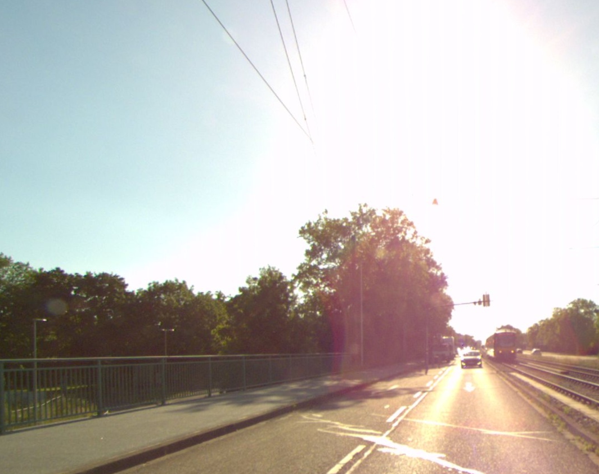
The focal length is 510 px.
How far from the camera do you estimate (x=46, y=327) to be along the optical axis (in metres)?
83.4

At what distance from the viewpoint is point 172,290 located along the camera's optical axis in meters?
86.5

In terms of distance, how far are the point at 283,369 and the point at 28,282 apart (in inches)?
2996

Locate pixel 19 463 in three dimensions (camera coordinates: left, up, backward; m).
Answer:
(3.90, -3.33, -8.52)

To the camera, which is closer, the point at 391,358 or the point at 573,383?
the point at 573,383

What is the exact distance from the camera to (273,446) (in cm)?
939

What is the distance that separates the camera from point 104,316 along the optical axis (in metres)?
81.6

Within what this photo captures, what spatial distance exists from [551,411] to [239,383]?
1210cm

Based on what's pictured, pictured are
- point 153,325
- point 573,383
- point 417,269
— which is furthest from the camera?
point 153,325

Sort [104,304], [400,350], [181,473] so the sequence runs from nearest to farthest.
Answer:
[181,473], [400,350], [104,304]

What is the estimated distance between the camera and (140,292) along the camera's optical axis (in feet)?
262

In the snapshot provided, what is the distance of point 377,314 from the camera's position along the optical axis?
4843cm

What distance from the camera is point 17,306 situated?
76.2 m

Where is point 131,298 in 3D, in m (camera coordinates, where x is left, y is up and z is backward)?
(21.37, -8.90, -80.27)

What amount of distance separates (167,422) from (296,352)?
17300 mm

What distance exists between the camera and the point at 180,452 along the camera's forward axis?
9.03 metres

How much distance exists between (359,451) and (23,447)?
564 centimetres

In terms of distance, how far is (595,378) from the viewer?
72.5 ft

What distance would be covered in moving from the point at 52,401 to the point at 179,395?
4.44 meters

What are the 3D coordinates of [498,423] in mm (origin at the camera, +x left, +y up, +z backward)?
(-4178, -3912, -10032)

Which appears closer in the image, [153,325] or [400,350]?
[400,350]

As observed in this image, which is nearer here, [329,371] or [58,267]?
[329,371]

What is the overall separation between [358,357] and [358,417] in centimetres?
3080
